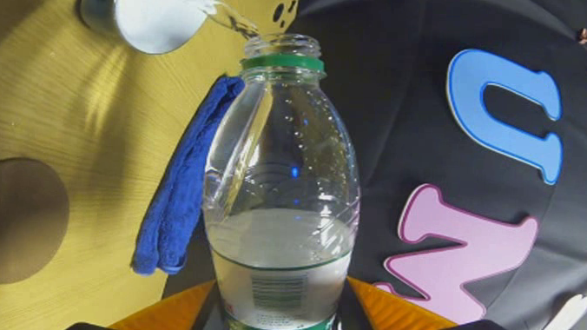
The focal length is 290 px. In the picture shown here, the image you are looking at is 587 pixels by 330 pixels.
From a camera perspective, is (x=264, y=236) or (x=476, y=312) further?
(x=476, y=312)

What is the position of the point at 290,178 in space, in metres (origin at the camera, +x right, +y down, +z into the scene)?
(-0.001, 0.005, 0.096)

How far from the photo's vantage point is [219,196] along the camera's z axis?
0.102 m

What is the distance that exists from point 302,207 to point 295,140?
0.086 feet

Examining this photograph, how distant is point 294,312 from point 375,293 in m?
0.042

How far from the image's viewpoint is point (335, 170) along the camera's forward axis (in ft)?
0.332

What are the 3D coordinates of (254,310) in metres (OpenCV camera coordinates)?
(-0.016, 0.069, 0.105)

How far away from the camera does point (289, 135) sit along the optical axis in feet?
0.324

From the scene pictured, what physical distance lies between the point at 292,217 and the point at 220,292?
63 mm

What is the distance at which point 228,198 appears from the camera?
3.92 inches

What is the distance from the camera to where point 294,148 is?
9.8 cm

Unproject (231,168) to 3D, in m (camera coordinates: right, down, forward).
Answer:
(-0.022, 0.001, 0.099)

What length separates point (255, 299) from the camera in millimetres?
103

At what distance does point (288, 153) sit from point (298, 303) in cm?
6.8

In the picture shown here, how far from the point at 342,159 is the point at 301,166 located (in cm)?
1.7

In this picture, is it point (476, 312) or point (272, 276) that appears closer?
point (272, 276)

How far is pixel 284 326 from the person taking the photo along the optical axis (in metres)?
0.106

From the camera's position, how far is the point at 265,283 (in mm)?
100

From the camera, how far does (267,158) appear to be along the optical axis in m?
0.097

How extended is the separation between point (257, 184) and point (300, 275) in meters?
0.042

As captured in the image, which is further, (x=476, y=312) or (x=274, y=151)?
(x=476, y=312)
